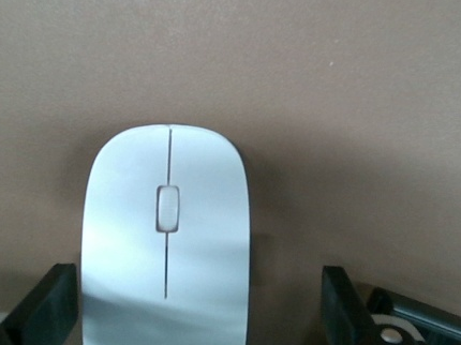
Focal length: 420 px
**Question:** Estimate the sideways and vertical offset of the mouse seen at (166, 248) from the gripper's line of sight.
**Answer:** The offset is 1.0 centimeters left and 1.9 centimeters up.

